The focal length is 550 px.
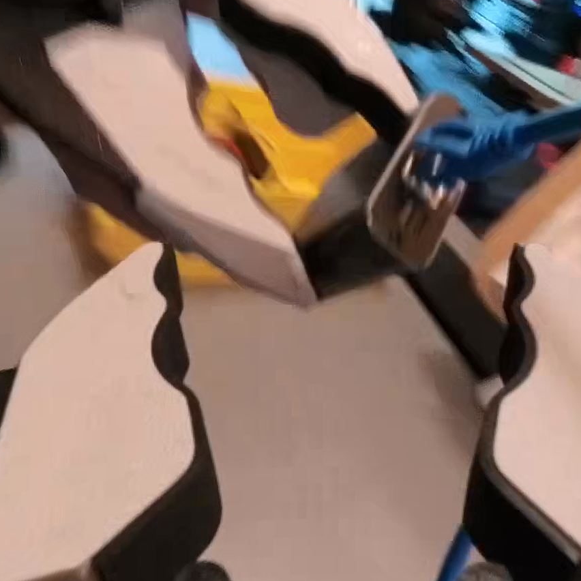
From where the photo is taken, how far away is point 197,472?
0.07 m

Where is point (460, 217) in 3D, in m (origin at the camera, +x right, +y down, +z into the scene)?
(0.255, -0.107, 0.790)

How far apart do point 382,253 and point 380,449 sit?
0.28 metres

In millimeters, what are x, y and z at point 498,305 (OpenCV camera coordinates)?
(161, 12, 406)

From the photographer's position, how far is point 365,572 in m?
0.31

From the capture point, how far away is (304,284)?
153 mm

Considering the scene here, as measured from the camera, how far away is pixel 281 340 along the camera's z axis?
1.467 ft

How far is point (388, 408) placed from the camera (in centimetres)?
42.1

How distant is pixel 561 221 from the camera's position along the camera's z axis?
1.289 ft

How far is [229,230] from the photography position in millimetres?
146

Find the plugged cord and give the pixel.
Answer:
(468, 144)

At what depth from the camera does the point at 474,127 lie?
125 millimetres
